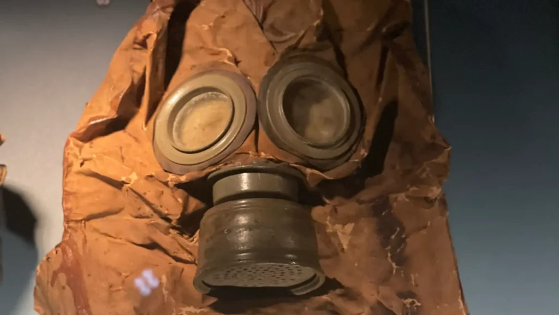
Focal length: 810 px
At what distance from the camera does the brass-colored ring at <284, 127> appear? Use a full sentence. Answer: Looking through the camera, the brass-colored ring at <284, 127> is about 0.636 metres away.
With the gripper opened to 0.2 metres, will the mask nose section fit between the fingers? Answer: Yes.
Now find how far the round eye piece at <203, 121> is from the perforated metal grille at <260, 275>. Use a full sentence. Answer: The round eye piece at <203, 121> lies at a distance from the perforated metal grille at <260, 275> of about 0.137 metres.
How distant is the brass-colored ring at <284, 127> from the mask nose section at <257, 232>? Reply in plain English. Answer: Straight-line distance, the mask nose section at <257, 232> to the brass-colored ring at <284, 127>: 0.088 metres.
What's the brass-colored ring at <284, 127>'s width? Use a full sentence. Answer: Side to side, the width of the brass-colored ring at <284, 127> is about 0.095 metres.
